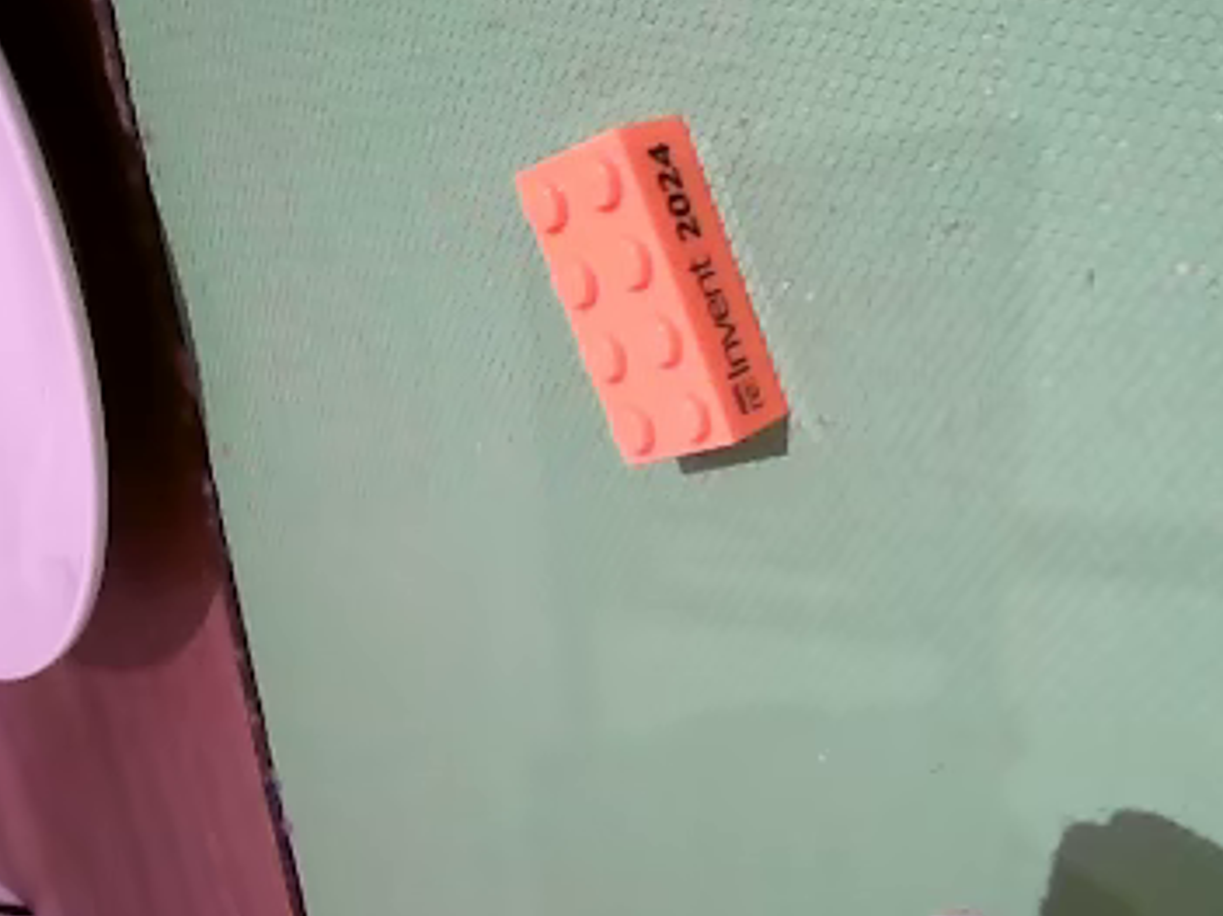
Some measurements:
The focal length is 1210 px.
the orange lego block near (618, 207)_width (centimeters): 2.0
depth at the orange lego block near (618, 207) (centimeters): 13.1
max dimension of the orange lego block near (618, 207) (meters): 0.035
